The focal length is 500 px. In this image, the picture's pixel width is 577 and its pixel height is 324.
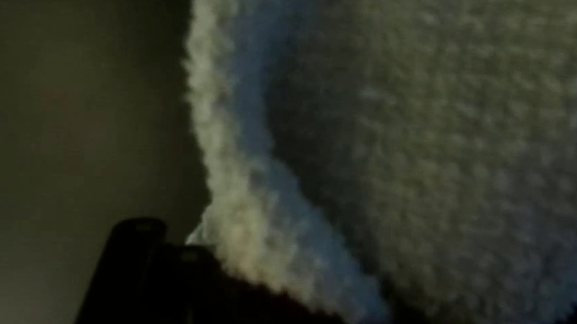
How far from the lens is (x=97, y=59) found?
0.527 feet

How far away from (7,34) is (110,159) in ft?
0.178

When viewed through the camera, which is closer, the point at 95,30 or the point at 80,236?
the point at 95,30

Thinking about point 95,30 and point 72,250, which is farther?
point 72,250

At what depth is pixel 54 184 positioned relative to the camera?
0.193 meters

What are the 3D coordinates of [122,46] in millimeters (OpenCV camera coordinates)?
(-53, -37, 157)

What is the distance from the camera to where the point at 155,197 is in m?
0.189

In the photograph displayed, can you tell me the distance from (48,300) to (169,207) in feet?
0.298

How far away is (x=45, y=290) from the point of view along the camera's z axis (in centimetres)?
22.7

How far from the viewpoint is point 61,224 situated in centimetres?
20.3

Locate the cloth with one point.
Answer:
(470, 97)

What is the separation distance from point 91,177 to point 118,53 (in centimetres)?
5.5

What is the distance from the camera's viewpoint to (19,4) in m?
0.154

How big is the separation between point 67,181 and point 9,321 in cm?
10.1

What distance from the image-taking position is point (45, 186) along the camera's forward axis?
7.61 inches

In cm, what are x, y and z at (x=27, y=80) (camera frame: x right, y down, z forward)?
(-9.1, -2.8, 16.9)

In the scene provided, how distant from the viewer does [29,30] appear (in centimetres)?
15.8
